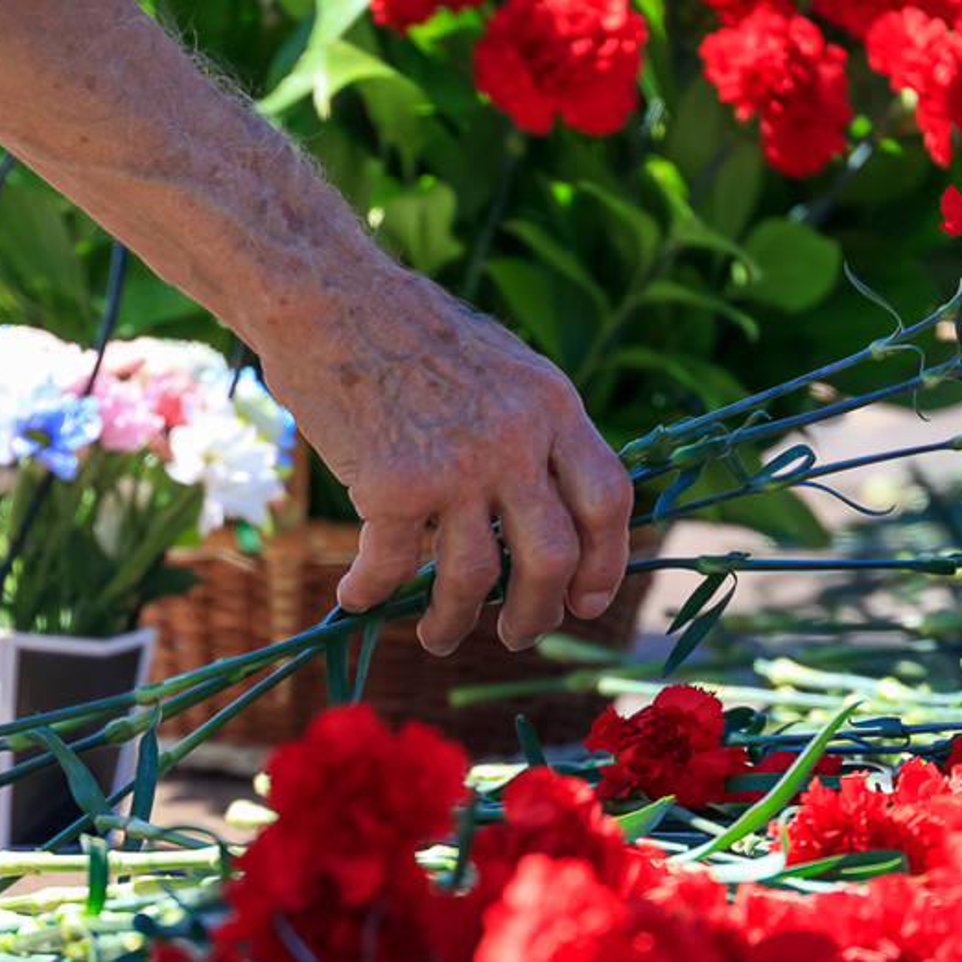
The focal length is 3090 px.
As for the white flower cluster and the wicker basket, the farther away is the wicker basket.
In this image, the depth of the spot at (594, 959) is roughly 0.81 m.
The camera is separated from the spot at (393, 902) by 0.87 m.
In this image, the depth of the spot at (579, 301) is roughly 1.57 m.
